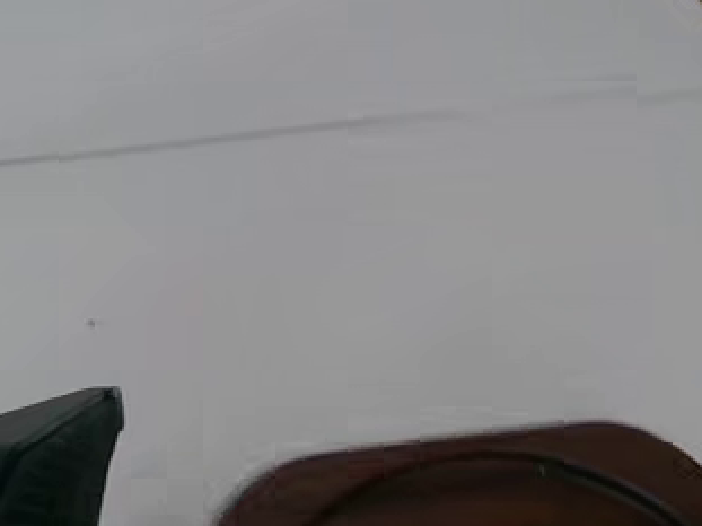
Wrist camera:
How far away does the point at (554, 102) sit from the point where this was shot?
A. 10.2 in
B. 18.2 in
A.
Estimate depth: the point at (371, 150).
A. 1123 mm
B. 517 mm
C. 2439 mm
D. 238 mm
D.
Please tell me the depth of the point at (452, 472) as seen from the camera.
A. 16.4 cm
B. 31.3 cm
A.
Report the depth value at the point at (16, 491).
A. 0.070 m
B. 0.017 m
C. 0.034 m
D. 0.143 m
A.
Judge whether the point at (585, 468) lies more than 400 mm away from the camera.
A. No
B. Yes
A.
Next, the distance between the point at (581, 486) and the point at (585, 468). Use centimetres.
0.4 cm
